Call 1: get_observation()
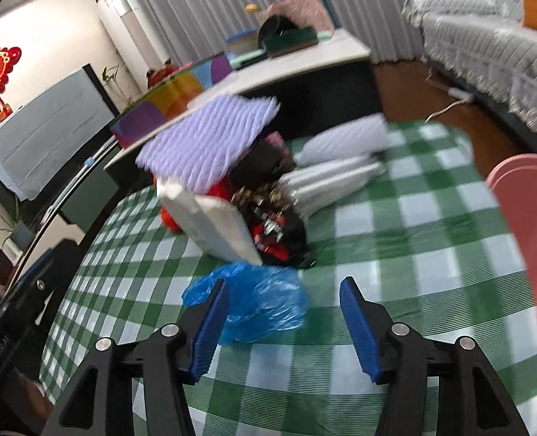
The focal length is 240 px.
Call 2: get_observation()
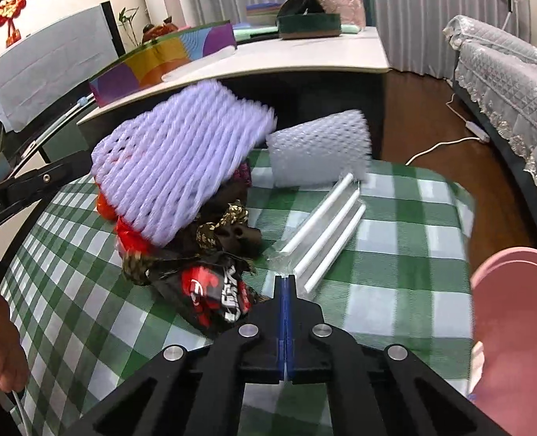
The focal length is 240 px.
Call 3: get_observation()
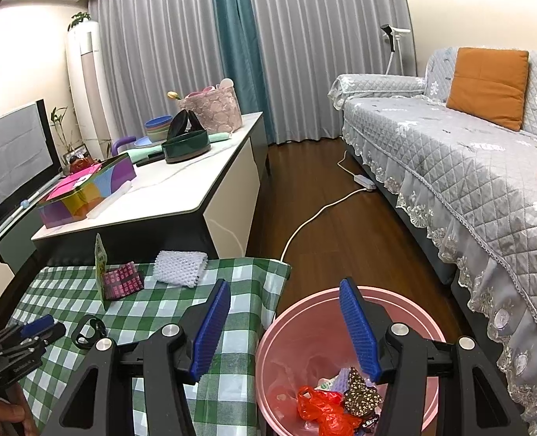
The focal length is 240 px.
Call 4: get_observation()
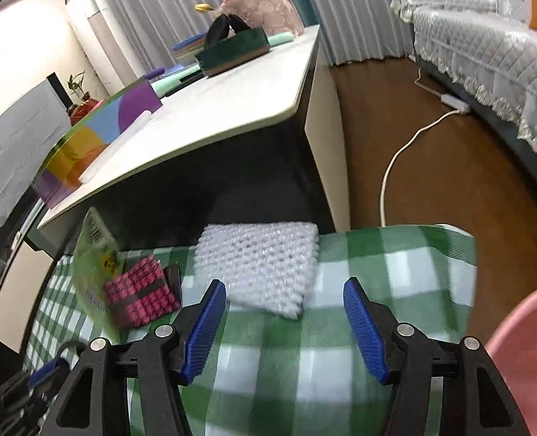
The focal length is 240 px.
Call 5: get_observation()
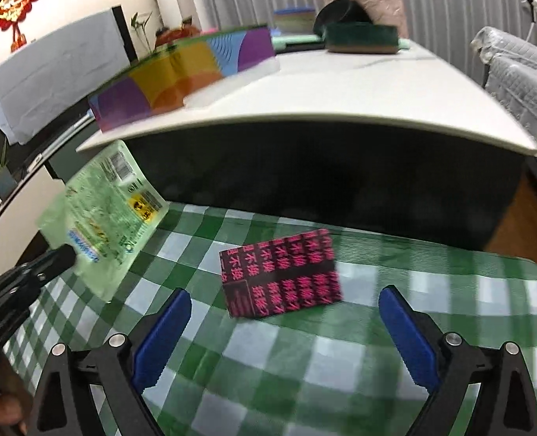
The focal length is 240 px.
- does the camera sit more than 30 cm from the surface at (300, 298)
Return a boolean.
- false
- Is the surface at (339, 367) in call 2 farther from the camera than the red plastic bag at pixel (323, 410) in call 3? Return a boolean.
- false
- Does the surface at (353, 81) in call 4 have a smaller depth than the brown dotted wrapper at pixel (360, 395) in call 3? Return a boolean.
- false
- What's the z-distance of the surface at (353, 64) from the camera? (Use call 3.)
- about 169.3 cm
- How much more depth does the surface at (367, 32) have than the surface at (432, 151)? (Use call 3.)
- about 101.0 cm
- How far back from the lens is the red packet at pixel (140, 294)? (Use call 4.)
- about 19.0 cm
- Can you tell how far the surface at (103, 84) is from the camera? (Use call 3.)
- about 153.6 cm
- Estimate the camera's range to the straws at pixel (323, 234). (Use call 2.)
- about 14.8 cm
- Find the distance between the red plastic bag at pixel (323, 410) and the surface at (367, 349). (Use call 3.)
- about 36.1 cm
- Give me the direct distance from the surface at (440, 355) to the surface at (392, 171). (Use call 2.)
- about 17.5 cm
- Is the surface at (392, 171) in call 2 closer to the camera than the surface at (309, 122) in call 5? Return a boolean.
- false
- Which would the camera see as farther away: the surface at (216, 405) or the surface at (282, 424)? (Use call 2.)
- the surface at (282, 424)
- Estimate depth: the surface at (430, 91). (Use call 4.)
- about 85.5 cm
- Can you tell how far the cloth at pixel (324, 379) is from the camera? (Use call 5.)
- about 11.6 cm
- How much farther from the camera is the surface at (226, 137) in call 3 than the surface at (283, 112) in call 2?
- 52.0 cm
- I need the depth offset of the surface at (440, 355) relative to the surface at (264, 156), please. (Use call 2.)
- about -17.0 cm
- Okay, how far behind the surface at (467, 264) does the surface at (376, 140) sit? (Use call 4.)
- about 61.1 cm
